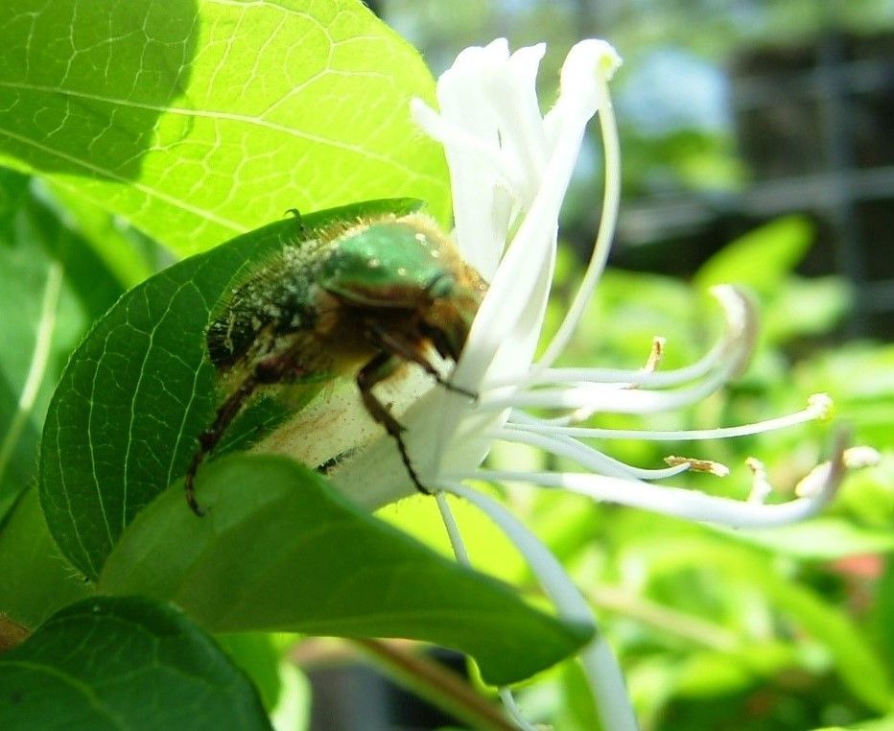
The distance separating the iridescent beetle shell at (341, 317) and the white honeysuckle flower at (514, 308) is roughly 0.8 centimetres.
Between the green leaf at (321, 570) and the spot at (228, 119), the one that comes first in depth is the green leaf at (321, 570).
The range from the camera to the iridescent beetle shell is 8.5 centimetres.
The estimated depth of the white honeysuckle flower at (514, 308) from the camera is 8.5 centimetres.
